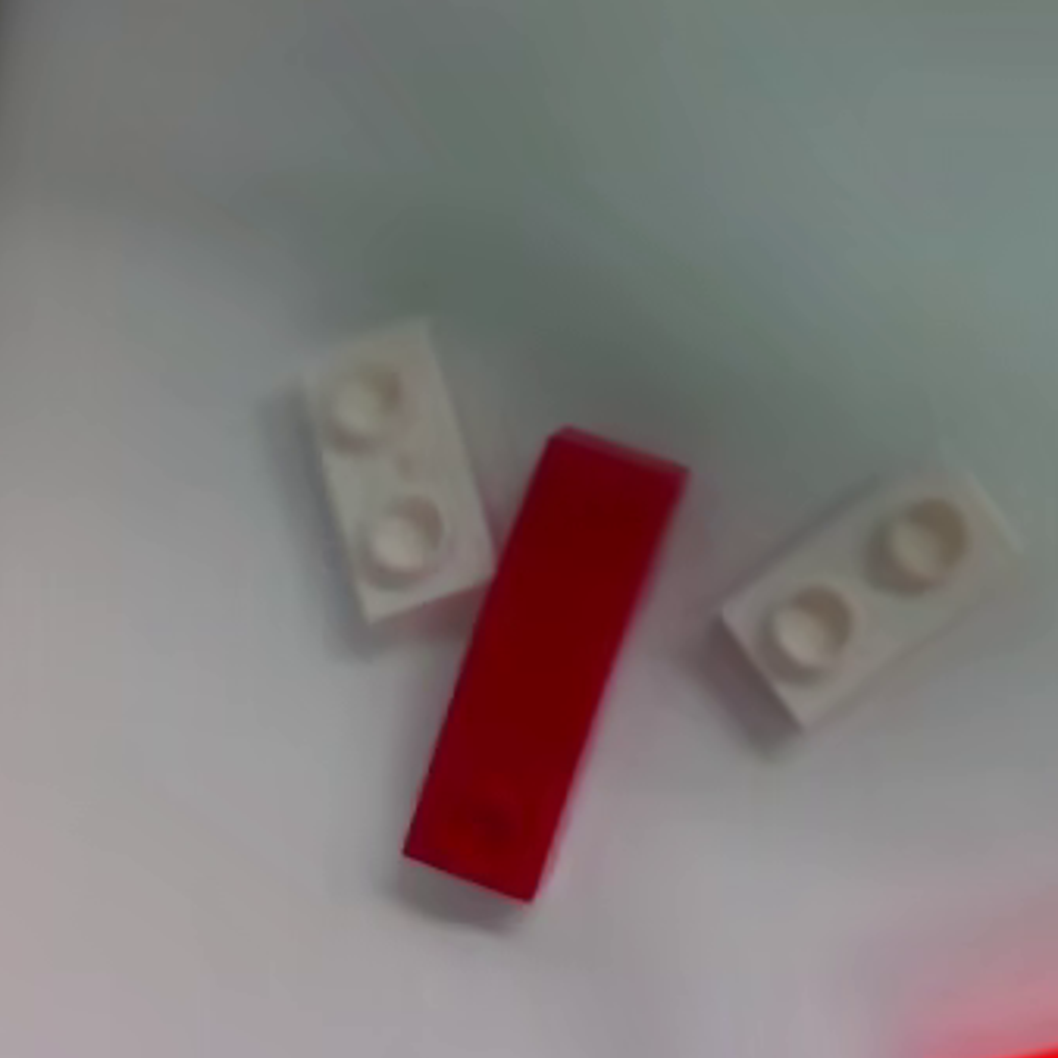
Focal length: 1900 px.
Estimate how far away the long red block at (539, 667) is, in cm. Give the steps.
True span ≈ 4.9 cm
Edges: (462, 884), (619, 445)
Span in the image = √((619 − 462)² + (884 − 445)²) = 466 px
Distance from the camera = focal length × true span ÷ span in the image = 1900 × 4.9 ÷ 466 = 20.0 cm
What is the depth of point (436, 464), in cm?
21.1
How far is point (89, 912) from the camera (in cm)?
21.0
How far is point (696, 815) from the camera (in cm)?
21.0
